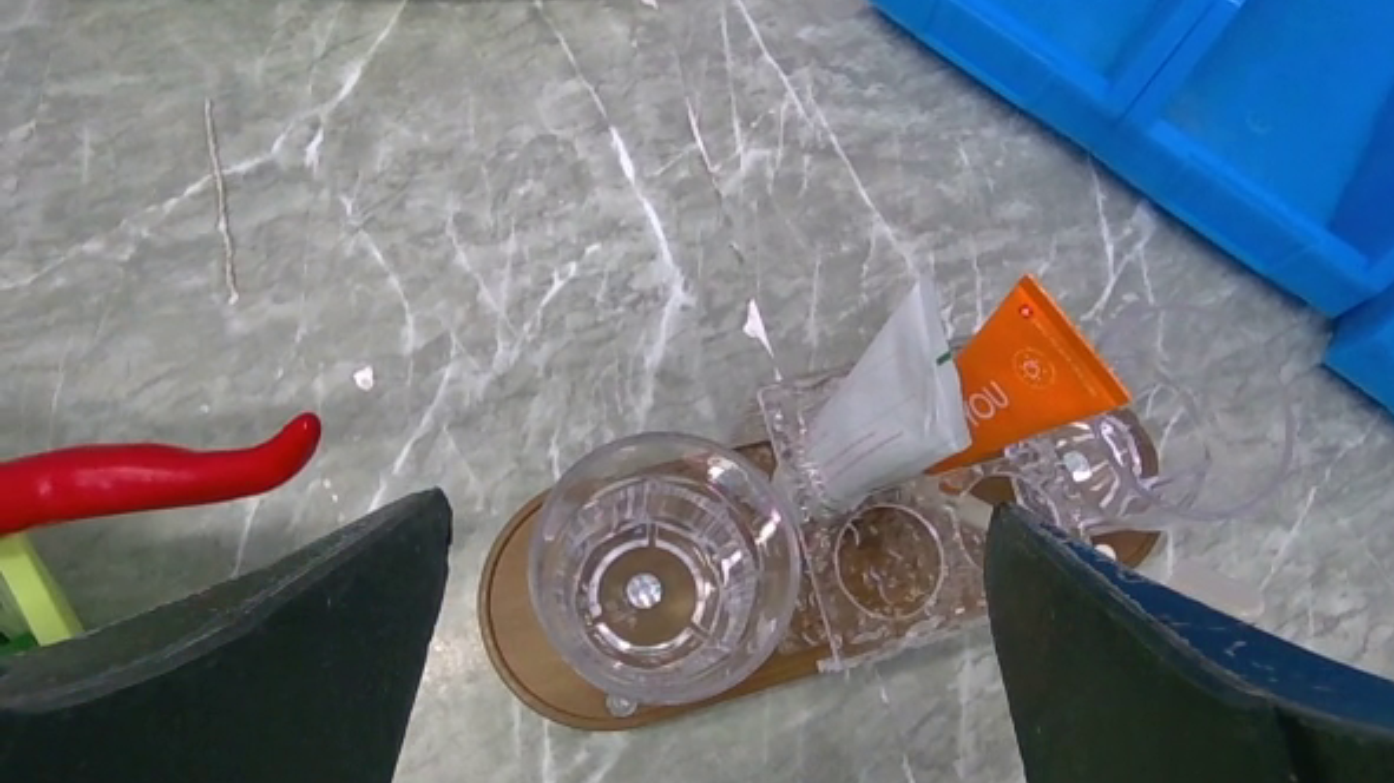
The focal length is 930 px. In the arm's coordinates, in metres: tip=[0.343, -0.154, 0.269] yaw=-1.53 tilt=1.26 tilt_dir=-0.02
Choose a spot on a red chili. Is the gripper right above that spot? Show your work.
Red chili: pixel (86, 482)
Going straight down, the gripper lands at: (627, 662)
Offset right in the image ≈ -0.161 m
Offset up in the image ≈ 0.035 m
Image right, in the arm's axes = (cos(yaw), sin(yaw)) = (cos(-1.53), sin(-1.53)) = (0.041, -0.999)
Image up, in the arm's axes = (-sin(yaw), cos(yaw)) = (0.999, 0.041)
Move = offset right × image right + offset up × image up = -0.161 × (0.041, -0.999) + 0.035 × (0.999, 0.041) = (0.028, 0.162) m
Target = tip + move = (0.343, -0.154) + (0.028, 0.162) = (0.371, 0.008) m
Distance to move = √(0.028² + 0.162²) = 0.164 m
Lined up (within 0.02 m)? 0.164 ≥ 0.02, so no
